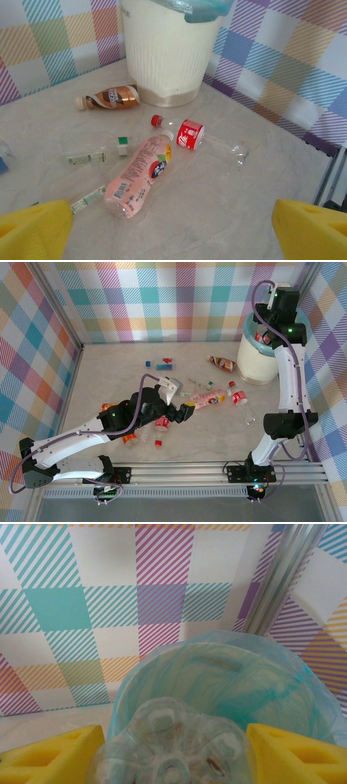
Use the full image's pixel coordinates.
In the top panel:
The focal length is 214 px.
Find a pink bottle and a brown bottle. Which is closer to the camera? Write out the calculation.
Pink bottle: pixel (138, 176), depth ≈ 38.5 cm
Brown bottle: pixel (108, 97), depth ≈ 54.4 cm
Depths: 38.5 < 54.4
Answer: pink bottle
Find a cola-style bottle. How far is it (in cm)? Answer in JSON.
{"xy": [203, 138], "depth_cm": 53.6}
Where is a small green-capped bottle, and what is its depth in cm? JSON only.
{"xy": [92, 155], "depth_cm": 42.7}
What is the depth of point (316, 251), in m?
0.07
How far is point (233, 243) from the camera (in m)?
0.38
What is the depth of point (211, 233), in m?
0.39
